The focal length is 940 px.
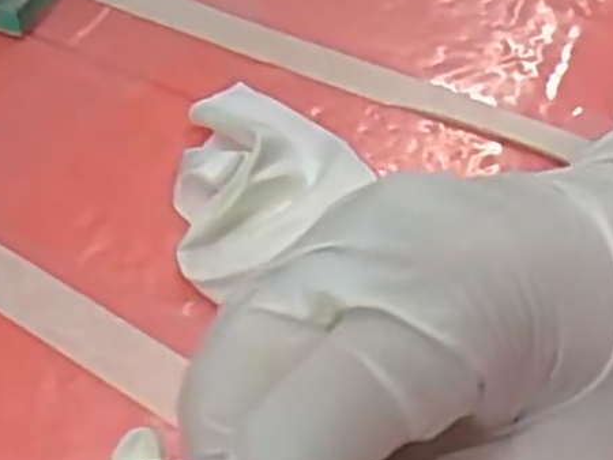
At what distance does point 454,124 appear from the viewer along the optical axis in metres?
0.347

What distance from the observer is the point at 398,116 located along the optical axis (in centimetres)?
34.7

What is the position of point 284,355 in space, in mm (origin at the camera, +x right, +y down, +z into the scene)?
(-4, 22, 162)

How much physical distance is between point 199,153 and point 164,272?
4.8cm

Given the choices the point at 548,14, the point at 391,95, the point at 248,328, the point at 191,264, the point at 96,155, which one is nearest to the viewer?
the point at 248,328

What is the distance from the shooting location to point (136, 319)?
0.283m

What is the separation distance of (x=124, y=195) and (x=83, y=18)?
0.311ft

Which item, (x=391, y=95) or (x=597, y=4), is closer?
(x=391, y=95)

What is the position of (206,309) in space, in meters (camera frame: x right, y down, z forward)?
(-0.030, 0.024, 0.283)

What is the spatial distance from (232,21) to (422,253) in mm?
241

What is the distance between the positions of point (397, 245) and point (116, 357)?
139 millimetres

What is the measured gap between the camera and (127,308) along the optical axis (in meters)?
0.285

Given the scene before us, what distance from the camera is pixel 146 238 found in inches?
11.85

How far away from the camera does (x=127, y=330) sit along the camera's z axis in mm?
280

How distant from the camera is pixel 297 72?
35.8 centimetres

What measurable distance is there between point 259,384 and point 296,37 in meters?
0.232

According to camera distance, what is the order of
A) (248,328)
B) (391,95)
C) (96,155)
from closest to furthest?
(248,328), (96,155), (391,95)

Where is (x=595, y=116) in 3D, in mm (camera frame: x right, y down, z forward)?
(109, -43, 359)

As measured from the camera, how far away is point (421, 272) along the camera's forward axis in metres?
0.154

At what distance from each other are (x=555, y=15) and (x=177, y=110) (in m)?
0.169

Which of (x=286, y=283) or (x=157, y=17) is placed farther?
(x=157, y=17)

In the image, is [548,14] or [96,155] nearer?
[96,155]

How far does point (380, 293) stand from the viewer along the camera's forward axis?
0.155 meters
